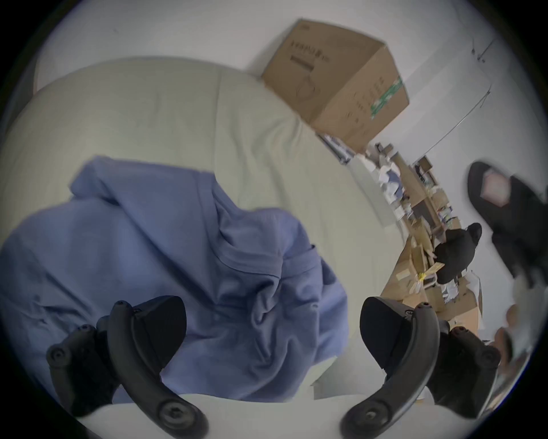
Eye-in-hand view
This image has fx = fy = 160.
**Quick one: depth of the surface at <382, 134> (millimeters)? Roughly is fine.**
1923 millimeters.

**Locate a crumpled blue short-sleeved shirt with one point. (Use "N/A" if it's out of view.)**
<165, 267>

